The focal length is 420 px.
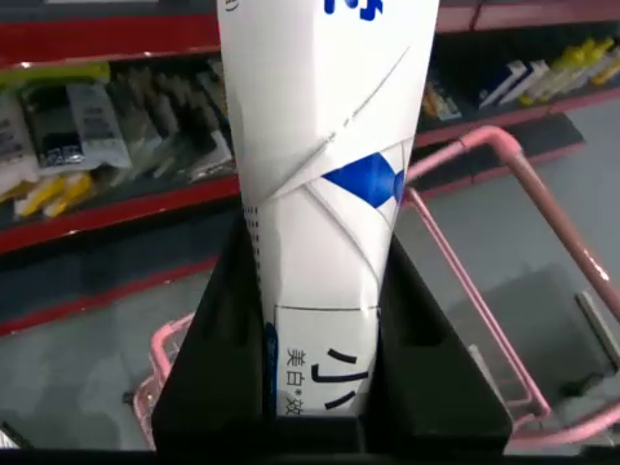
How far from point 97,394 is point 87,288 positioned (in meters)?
0.282

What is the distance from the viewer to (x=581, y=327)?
1.828 meters

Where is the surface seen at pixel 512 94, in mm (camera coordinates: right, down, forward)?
(574, -395, 1278)

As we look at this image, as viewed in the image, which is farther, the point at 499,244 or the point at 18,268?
the point at 499,244

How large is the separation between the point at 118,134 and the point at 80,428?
77.1 cm

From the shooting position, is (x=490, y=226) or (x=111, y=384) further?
(x=490, y=226)

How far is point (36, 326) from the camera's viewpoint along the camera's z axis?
40.57 inches

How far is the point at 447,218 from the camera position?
5.596 feet

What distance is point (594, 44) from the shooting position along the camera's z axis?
131.1 centimetres

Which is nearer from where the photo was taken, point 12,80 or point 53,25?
point 53,25

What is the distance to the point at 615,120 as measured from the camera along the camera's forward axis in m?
2.477

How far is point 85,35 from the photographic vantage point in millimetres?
400

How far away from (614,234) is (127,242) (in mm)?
2180

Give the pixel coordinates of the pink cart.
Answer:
(589, 258)

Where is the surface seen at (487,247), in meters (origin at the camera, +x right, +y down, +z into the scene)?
(0.691, 0.062, 1.746)

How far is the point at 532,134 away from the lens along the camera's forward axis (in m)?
1.874

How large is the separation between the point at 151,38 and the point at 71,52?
0.273 ft

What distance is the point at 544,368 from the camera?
167.8cm
